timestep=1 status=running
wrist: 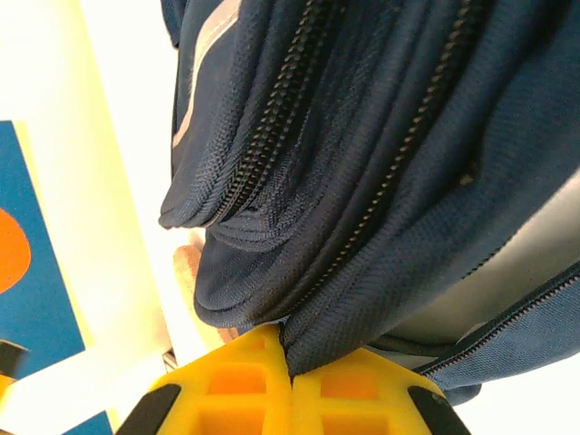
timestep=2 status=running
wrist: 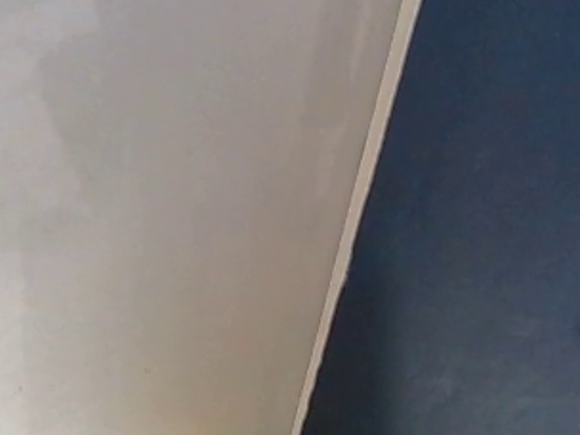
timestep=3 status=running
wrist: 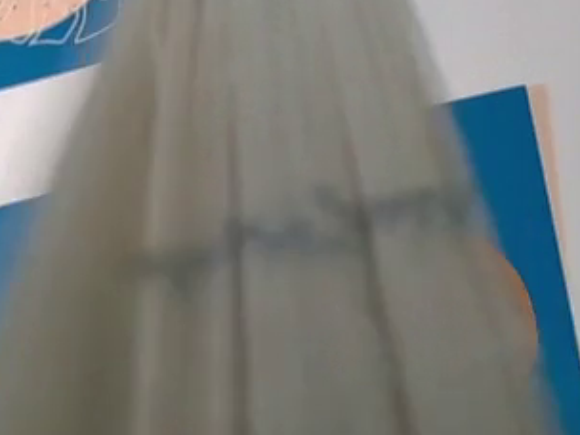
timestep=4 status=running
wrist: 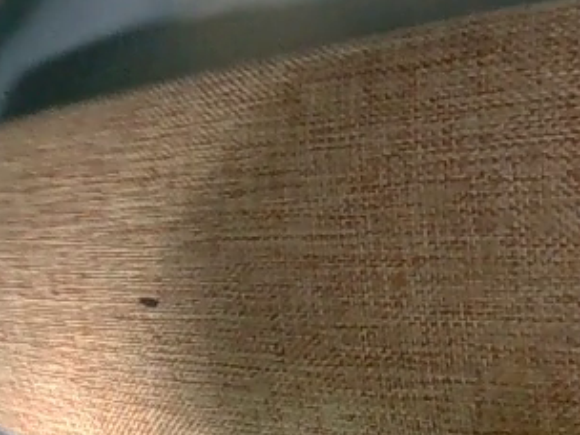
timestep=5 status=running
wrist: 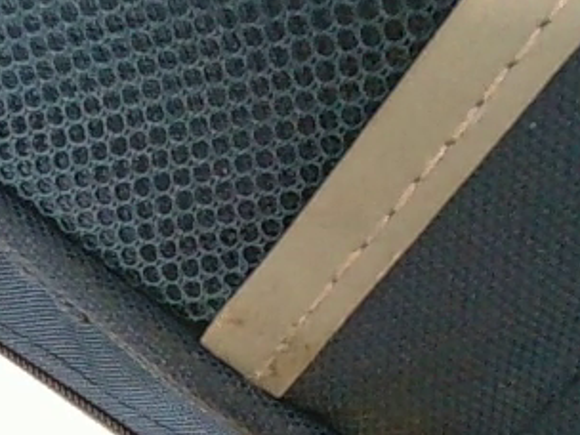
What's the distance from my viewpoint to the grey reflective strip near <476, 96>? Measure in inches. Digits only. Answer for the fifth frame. 2.8
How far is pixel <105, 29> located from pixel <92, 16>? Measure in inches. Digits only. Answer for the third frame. 0.7
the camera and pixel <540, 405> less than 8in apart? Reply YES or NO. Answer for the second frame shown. YES.
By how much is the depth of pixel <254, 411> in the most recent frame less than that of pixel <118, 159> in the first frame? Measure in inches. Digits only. 22.9
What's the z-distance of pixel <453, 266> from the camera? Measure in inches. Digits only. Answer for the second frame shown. 3.5
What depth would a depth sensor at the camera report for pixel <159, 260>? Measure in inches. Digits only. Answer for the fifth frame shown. 3.1
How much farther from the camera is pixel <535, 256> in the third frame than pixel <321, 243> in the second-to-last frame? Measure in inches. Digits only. 21.4
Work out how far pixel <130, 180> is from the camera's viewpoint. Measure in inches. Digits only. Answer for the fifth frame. 3.1
